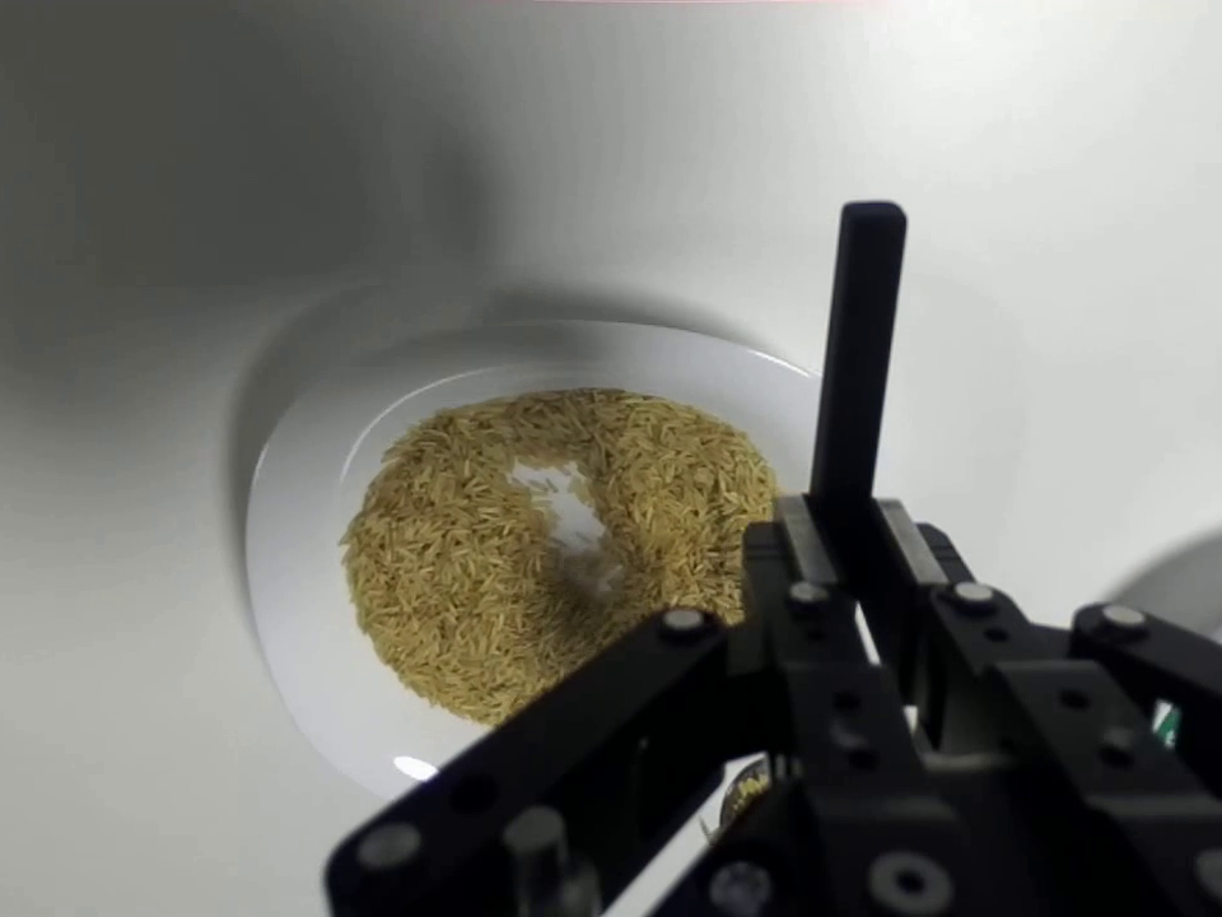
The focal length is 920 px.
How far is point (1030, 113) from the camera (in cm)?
28.5
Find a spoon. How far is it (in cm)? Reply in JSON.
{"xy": [863, 344], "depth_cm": 15.8}
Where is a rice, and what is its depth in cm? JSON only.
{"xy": [457, 575], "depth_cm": 32.8}
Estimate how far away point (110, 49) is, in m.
0.250
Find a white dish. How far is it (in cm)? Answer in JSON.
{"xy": [298, 599], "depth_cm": 31.8}
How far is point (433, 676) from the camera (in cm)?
34.9
